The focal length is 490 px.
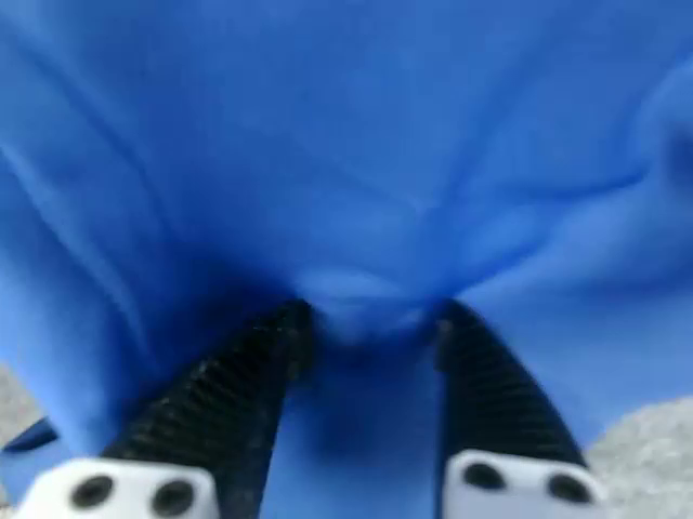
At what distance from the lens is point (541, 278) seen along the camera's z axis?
0.381 ft

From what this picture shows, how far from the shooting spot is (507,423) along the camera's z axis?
8.7 cm

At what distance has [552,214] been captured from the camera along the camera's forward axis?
0.359 ft

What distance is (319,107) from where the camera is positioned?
10.4 cm

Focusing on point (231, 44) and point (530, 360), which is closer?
point (231, 44)

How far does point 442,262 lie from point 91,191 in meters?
0.09

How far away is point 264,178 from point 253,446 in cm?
5.8

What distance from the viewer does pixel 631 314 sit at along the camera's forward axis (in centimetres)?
11.6

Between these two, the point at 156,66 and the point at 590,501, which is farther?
the point at 156,66

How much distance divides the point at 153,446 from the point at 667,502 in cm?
16.7

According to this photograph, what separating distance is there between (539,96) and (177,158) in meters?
0.08

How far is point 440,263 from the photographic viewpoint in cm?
12.0

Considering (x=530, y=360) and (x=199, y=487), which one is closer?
(x=199, y=487)

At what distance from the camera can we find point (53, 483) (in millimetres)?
74

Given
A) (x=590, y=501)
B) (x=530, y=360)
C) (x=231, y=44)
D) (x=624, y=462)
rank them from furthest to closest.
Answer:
1. (x=624, y=462)
2. (x=530, y=360)
3. (x=231, y=44)
4. (x=590, y=501)

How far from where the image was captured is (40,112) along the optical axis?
10.8 centimetres

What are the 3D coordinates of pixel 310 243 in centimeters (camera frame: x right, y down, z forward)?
(-0.7, -0.2, 12.1)

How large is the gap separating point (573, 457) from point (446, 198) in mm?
57

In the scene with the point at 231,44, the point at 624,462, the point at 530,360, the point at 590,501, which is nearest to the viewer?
the point at 590,501

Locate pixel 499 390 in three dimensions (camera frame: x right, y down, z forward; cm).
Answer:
(3.1, 2.7, 9.6)

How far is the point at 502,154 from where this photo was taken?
0.11 m

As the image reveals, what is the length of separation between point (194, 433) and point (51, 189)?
67mm

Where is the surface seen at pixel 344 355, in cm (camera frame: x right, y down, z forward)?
(0.1, 2.8, 13.3)
